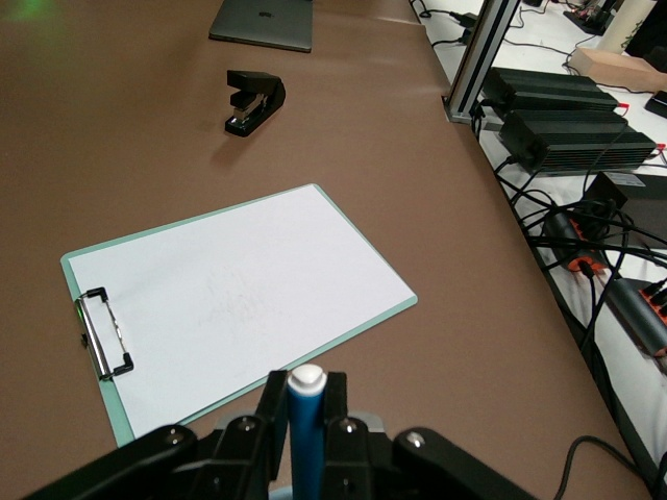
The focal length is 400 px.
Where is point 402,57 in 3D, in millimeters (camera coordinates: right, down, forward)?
(154, -448, 925)

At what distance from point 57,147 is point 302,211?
1.088 ft

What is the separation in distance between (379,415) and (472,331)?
0.145m

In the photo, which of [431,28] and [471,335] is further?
[431,28]

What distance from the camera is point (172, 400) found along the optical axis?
1.080 feet

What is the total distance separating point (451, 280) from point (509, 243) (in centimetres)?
12.4

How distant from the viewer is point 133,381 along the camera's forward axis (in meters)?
0.333

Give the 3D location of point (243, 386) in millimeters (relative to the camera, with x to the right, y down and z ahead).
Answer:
(-80, 117, 347)

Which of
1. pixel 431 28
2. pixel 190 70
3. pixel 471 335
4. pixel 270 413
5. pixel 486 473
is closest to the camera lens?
pixel 486 473

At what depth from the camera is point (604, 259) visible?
1.733ft

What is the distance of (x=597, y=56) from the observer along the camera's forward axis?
1.056 m

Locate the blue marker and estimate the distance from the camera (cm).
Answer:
(306, 432), 14.2 cm

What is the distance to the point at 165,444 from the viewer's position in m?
0.107

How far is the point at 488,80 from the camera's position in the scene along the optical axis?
32.85 inches

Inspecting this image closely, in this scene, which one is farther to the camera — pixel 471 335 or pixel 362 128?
pixel 362 128

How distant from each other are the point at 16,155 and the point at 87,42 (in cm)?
35.3

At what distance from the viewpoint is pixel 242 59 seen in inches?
30.66

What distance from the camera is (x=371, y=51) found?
91.8 centimetres
